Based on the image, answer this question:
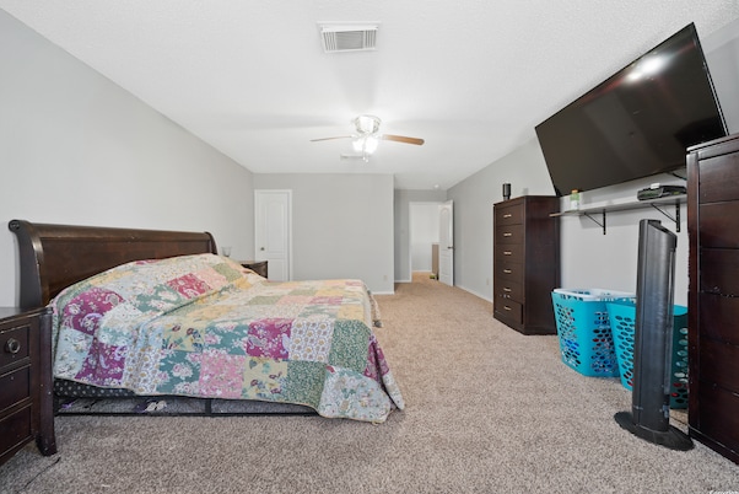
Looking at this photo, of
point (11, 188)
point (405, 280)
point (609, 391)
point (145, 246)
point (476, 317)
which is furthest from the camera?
point (405, 280)

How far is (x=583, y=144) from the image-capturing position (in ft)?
8.18

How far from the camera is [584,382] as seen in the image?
211 centimetres

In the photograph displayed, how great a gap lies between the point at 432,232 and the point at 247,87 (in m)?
7.83

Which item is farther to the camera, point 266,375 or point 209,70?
point 209,70

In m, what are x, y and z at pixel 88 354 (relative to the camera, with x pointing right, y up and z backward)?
(-1.61, -0.61, -1.66)

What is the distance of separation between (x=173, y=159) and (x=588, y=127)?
392 cm

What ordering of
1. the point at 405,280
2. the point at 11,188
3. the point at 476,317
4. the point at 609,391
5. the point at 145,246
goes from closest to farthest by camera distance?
the point at 11,188, the point at 609,391, the point at 145,246, the point at 476,317, the point at 405,280

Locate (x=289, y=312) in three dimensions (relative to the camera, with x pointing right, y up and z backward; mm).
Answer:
(-526, -427, -1902)

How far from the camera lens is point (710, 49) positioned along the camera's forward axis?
5.94ft

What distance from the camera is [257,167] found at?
4.99 metres

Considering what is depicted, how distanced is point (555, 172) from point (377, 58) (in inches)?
84.2

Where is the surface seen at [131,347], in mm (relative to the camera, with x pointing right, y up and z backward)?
(-1366, -573, -1671)

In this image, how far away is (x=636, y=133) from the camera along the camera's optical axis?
203cm

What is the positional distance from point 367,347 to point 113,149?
252 centimetres

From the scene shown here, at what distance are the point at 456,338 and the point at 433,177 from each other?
3.70 m

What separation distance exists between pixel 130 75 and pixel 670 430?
13.6 ft

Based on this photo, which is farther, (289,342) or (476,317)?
(476,317)

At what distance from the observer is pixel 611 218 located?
2.66 meters

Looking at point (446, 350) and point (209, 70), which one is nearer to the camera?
point (209, 70)

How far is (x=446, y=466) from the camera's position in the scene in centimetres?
133

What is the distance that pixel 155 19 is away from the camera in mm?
1619

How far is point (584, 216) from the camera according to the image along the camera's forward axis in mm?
2944
